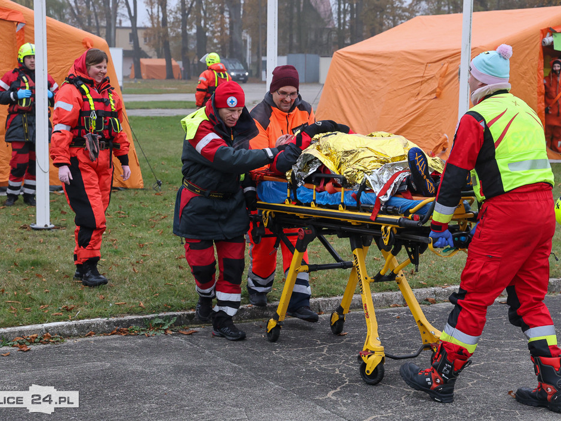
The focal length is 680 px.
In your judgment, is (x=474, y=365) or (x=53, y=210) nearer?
(x=474, y=365)

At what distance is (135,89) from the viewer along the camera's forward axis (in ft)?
150

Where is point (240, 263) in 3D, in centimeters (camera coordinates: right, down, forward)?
(-31, 42, 541)

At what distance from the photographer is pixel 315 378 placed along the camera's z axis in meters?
4.57

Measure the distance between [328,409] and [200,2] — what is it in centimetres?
6121

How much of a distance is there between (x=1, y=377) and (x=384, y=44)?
42.0 feet

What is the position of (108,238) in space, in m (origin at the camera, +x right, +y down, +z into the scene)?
(-2.09, 0.34, 8.31)

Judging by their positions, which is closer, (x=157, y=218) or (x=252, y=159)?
(x=252, y=159)

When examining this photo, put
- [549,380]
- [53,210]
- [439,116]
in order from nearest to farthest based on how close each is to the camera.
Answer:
1. [549,380]
2. [53,210]
3. [439,116]

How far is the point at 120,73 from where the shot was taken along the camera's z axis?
32734 mm

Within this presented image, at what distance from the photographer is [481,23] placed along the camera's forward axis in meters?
14.9

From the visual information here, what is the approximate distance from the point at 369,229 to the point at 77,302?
277 centimetres

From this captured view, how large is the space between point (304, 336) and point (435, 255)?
122 inches

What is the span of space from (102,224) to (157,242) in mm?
1853

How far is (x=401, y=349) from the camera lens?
522 cm

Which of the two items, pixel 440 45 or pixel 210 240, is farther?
pixel 440 45

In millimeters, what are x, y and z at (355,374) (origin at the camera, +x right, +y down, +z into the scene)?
(509, 1115, 4650)

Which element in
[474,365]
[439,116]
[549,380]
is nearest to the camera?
[549,380]

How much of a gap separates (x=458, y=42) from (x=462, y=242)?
10.8 metres

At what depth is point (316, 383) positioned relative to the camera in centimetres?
448

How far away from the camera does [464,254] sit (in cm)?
833

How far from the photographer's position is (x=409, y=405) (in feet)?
13.5

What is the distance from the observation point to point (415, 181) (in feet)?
14.2
